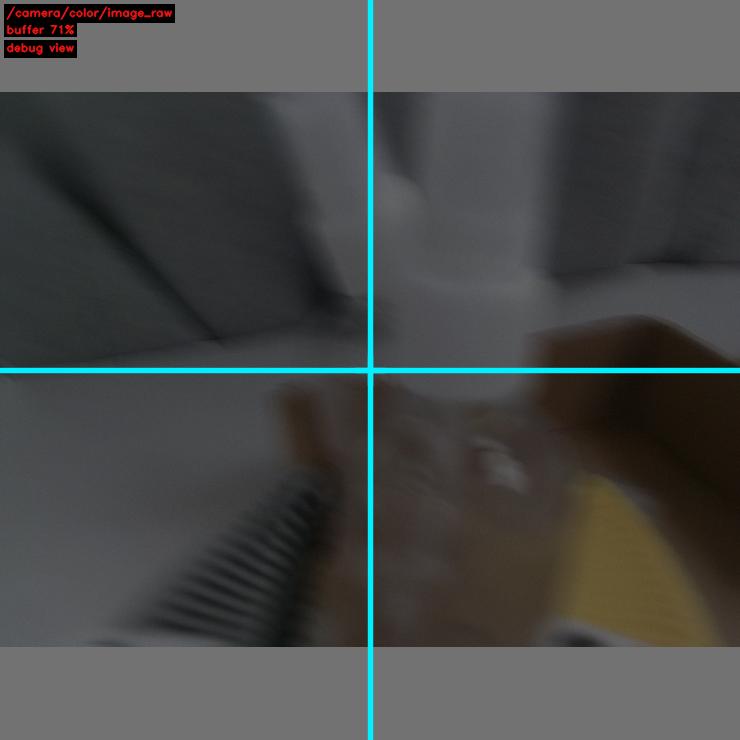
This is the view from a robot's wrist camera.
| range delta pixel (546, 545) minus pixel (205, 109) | -0.194 m |
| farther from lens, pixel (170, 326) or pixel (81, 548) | pixel (170, 326) |
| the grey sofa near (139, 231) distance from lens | 0.326 m |
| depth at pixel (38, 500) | 0.271 m |
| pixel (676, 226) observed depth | 0.387 m |
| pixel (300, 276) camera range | 0.371 m |
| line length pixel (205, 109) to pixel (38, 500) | 0.229 m |
